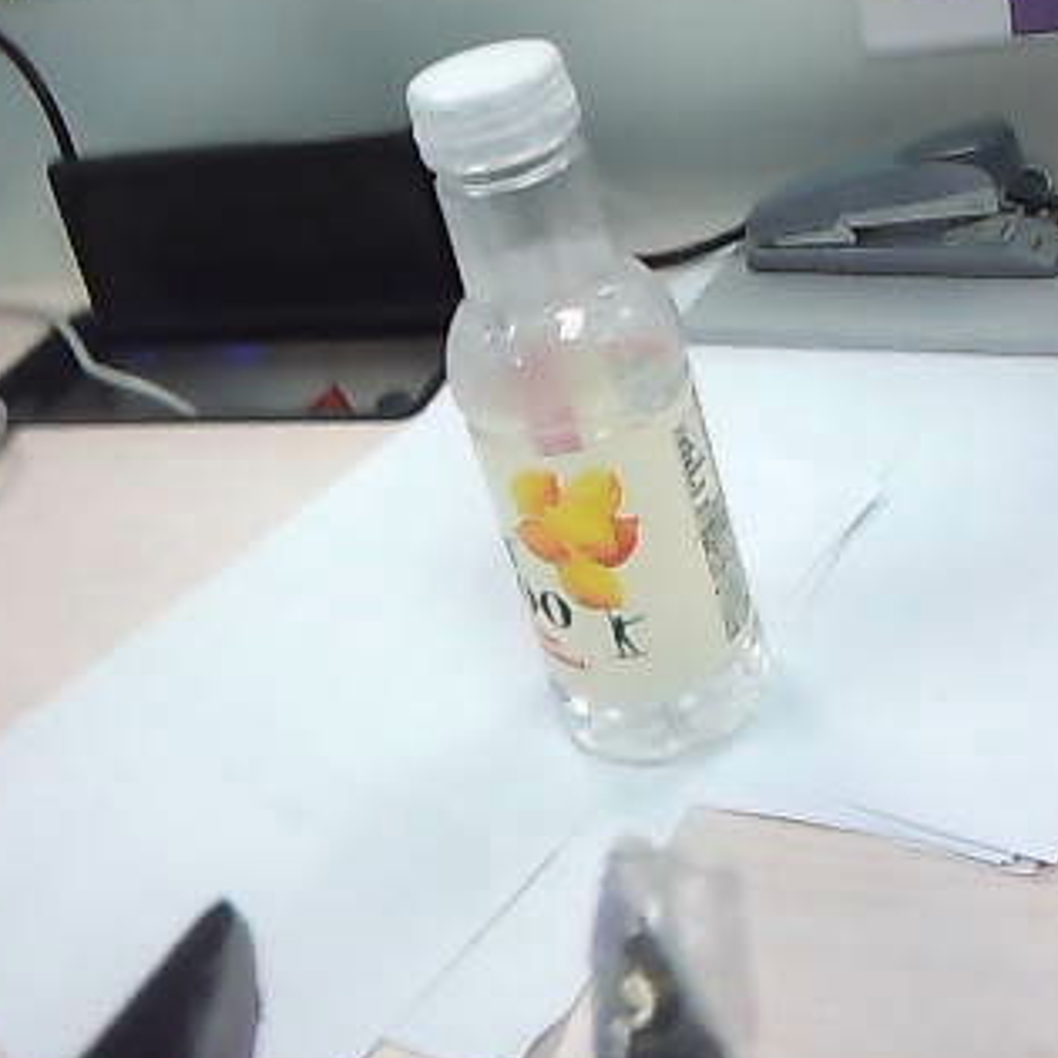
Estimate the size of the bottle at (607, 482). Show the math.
True span ~ 20.2 cm
Endpoints: (464, 52), (694, 743)
Apparent span = sqrt((694 - 464)**2 + (743 - 52)**2) = 728 px
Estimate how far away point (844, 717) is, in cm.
43.3
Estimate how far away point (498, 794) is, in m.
0.44
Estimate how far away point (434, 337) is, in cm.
70.4
